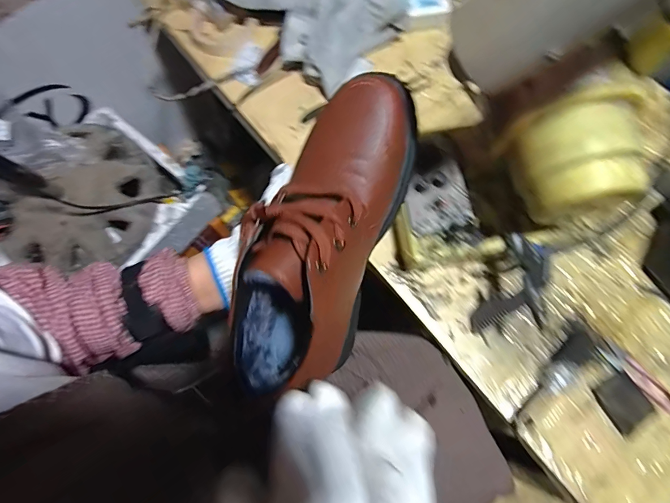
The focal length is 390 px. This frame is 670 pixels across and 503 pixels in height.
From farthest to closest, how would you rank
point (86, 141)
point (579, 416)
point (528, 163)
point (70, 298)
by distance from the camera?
point (86, 141), point (579, 416), point (528, 163), point (70, 298)

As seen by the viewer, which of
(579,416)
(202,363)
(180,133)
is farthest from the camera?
(180,133)

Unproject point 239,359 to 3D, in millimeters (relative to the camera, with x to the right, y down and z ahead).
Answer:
(-76, 85, 304)

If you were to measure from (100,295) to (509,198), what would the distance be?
440mm

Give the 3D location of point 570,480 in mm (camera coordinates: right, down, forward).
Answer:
(262, 254, 438)

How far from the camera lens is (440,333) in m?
0.475

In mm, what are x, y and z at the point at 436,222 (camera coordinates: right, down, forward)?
(113, -32, 437)

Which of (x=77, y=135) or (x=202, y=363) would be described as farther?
(x=77, y=135)

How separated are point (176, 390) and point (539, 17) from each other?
411 mm

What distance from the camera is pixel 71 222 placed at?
632 millimetres

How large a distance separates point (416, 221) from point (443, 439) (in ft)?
0.843

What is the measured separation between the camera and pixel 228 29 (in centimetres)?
59.2

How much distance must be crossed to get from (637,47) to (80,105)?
2.777ft

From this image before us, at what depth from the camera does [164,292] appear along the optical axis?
1.104 feet

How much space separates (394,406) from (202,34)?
61.2cm

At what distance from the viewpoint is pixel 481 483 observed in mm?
468

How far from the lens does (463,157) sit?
452 millimetres

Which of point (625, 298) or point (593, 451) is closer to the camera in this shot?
point (593, 451)

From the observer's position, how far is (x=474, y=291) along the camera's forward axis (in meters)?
0.489

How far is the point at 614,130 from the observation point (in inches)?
12.29

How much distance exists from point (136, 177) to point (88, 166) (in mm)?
77

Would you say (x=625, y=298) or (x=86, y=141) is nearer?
(x=625, y=298)

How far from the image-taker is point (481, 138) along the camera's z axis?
432 mm
